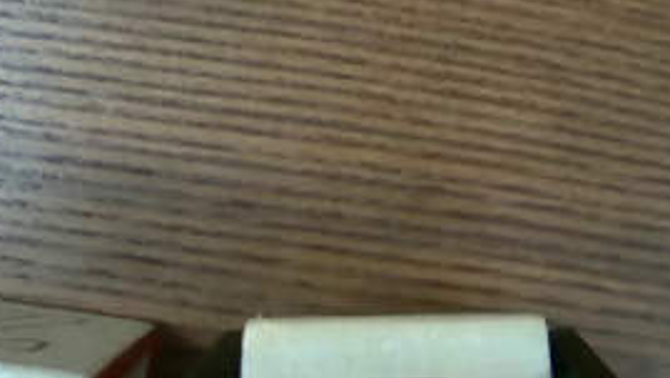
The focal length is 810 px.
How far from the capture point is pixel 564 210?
111 millimetres

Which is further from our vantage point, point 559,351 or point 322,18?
point 322,18

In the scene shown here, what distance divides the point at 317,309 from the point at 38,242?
0.125 feet

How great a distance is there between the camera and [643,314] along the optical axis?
111 millimetres

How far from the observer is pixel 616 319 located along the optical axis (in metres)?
0.111

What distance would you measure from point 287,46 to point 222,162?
0.018m

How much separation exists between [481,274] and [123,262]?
0.158 feet

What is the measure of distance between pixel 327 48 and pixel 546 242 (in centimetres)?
4.0

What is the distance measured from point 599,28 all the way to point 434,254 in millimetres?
39

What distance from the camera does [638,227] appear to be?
0.111 metres

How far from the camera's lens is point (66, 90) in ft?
0.367

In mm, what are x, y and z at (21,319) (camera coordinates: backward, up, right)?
(-103, -15, -37)

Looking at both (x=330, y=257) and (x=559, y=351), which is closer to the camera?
(x=559, y=351)

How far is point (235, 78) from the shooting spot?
0.111 metres

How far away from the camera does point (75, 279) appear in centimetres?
11.2

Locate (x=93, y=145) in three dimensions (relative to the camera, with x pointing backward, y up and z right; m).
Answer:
(-0.112, 0.006, -0.032)

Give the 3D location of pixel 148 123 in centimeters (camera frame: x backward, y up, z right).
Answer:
(-11.1, 0.9, -2.5)

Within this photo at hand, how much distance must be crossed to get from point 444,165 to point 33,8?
6.0 cm

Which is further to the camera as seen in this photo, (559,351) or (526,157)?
(526,157)

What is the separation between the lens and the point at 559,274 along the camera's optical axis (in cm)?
11.1

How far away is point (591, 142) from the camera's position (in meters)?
0.110
